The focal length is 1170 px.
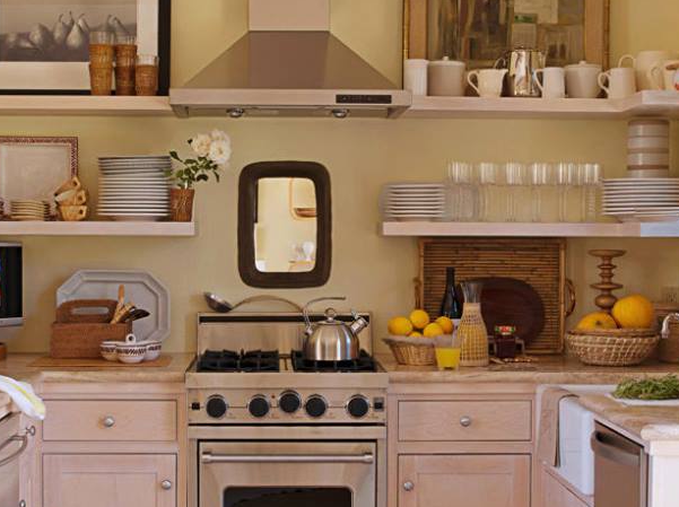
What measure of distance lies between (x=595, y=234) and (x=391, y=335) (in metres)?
0.83

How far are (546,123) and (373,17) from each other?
0.78 meters

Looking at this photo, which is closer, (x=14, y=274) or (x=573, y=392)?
(x=573, y=392)

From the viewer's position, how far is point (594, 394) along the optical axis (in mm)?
3532

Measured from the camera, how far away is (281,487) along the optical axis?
3830mm

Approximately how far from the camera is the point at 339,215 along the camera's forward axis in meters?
4.53

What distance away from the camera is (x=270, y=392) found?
3839 millimetres

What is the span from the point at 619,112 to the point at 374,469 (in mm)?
1598

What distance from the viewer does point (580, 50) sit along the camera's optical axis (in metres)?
4.53

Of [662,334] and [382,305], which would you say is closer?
[662,334]

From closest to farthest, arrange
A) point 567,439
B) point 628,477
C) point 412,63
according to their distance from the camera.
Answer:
point 628,477 → point 567,439 → point 412,63

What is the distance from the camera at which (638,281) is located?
15.1ft

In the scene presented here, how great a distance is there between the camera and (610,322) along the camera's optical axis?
4.20m

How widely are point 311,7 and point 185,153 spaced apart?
28.7 inches

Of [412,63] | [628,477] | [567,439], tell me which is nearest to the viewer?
[628,477]

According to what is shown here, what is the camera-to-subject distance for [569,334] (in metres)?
4.26

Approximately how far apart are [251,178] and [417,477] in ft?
4.37

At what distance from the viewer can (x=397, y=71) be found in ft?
14.8

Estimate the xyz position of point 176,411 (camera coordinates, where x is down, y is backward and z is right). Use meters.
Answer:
(0.53, -3.88, -0.54)

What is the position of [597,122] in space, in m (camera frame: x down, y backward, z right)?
(-0.51, -4.59, 1.00)

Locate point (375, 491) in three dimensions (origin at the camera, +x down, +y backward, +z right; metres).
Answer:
(0.79, -3.86, 0.12)

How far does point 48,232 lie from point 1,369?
1.75ft
